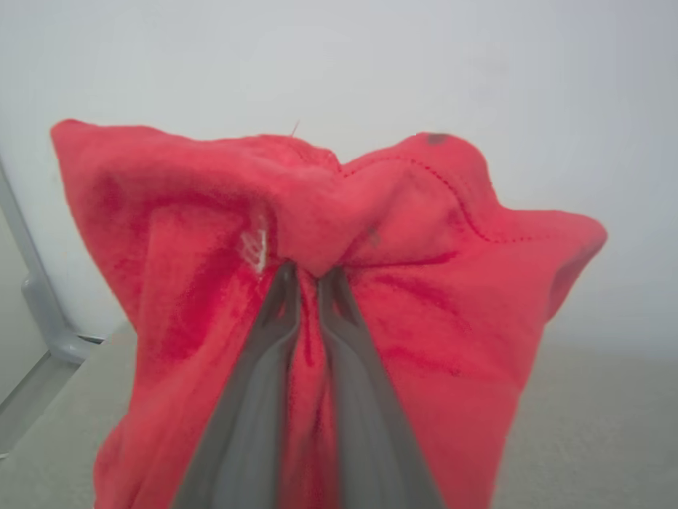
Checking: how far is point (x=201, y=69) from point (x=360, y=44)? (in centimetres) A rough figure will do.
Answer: 21
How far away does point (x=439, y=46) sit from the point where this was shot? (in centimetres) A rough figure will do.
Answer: 41
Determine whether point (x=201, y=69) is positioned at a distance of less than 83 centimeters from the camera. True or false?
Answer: True
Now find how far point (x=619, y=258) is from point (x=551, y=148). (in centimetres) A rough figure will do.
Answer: 20
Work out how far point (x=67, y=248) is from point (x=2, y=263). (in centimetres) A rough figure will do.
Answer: 10
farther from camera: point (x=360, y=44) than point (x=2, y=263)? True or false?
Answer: False
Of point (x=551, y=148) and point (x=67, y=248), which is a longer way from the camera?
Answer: point (x=67, y=248)
